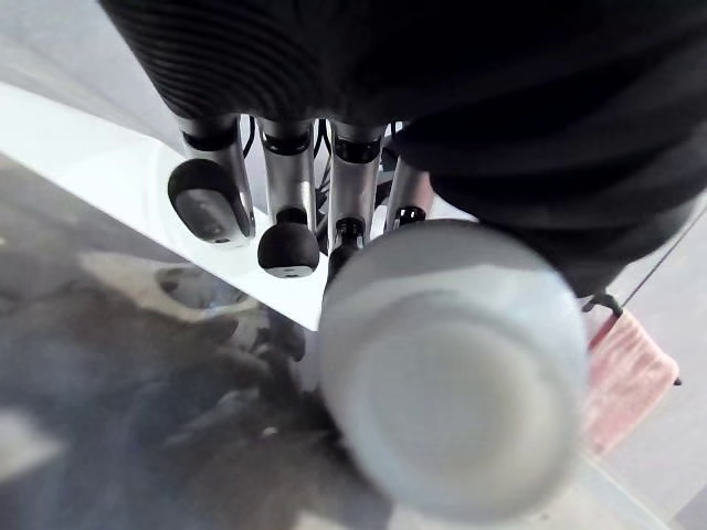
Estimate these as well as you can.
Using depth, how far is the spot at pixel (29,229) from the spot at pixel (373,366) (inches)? They're about 4.7 inches apart.
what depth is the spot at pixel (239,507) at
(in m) Around 0.067 metres.
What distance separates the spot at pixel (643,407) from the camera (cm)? 76.7 centimetres, roughly.
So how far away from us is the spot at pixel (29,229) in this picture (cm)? About 10.4 centimetres from the camera.
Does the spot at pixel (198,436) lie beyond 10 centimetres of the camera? No.
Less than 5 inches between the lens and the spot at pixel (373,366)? Yes.
